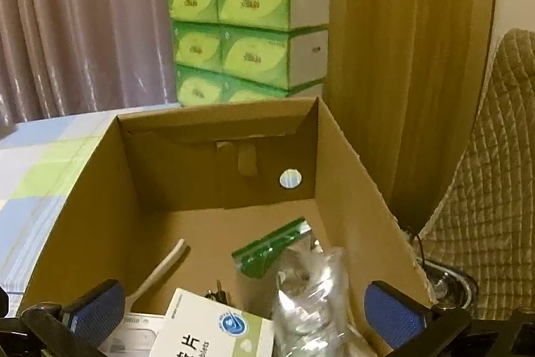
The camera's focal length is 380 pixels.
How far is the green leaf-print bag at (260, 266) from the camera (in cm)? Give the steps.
Real size ≈ 7.9 cm
Endpoints: (241, 299), (286, 224)
Size in pixels = √((286 − 241)² + (299 − 224)²) = 87 px
Distance from the camera = focal length × real size / size in pixels = 380 × 7.9 / 87 = 34.5 cm
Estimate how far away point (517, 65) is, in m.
0.52
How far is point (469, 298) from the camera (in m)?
0.61
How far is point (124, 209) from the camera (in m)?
0.37
